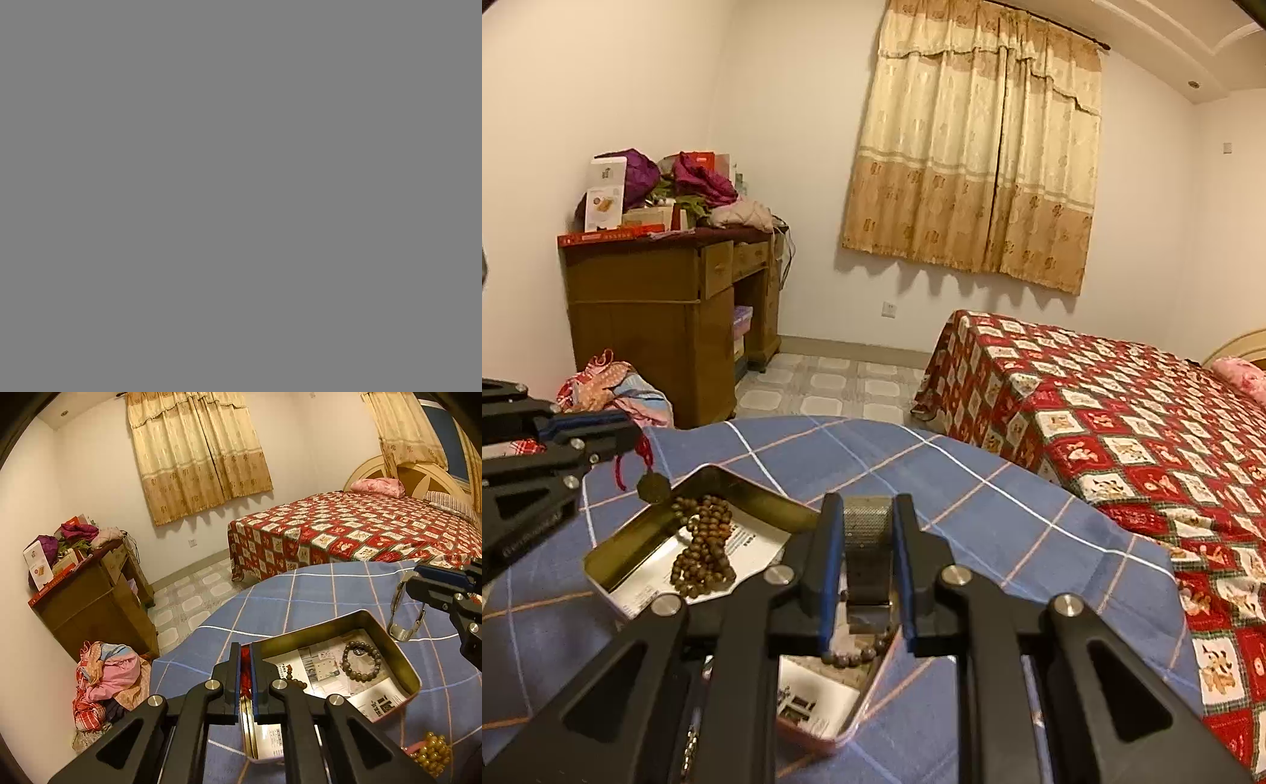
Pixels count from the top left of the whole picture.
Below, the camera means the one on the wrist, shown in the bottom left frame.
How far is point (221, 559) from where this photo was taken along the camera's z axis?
7.553 feet

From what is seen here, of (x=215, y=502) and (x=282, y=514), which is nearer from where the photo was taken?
(x=282, y=514)

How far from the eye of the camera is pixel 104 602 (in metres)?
0.803

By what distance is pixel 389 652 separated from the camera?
17.9 centimetres

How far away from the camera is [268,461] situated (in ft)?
6.331

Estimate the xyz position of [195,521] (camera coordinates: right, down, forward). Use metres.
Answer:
(-0.557, -0.910, 1.955)

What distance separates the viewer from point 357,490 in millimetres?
1471

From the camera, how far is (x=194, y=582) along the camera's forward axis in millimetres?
2004

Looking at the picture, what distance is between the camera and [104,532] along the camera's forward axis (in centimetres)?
105.9

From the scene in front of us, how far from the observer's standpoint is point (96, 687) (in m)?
0.655

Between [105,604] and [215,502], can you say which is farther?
[215,502]

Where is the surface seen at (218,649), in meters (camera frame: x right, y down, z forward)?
(-0.040, 0.080, 0.297)

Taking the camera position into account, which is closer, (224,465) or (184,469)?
(184,469)

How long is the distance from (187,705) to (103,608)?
3.491 feet

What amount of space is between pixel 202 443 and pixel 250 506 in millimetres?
1018

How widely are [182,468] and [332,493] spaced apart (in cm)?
162.7

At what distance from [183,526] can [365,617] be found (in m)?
2.086
